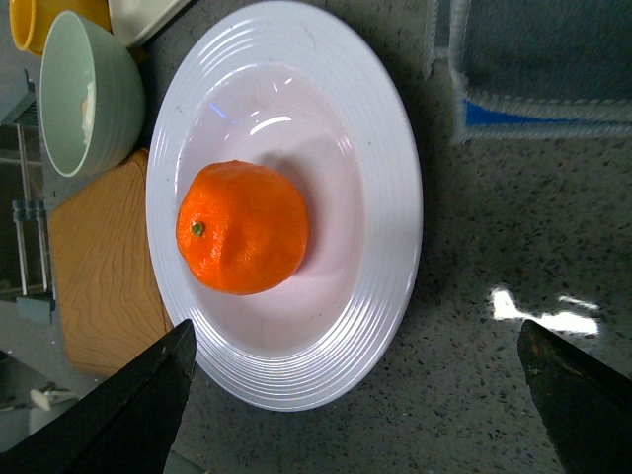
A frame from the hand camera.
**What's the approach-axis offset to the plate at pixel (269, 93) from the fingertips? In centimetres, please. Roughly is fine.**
16 cm

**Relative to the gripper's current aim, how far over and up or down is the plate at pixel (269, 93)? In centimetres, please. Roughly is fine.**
Left by 4 cm; up by 3 cm

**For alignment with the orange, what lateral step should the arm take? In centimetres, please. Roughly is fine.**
Left by 4 cm

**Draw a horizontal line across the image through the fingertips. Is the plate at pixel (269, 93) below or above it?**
Above

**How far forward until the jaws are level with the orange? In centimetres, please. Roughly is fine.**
9 cm

